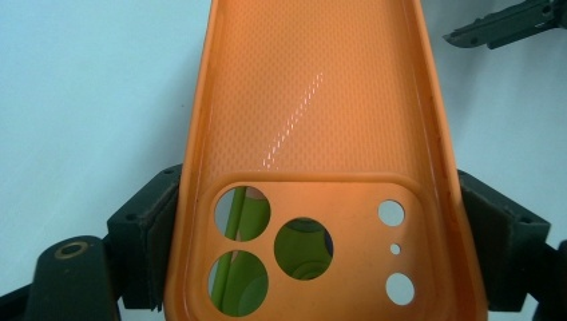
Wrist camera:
distance the spot at pixel x=413, y=306 to the spot at pixel x=87, y=269 (m) = 0.070
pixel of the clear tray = no clear tray visible
pixel of the orange phone case = x=314, y=134
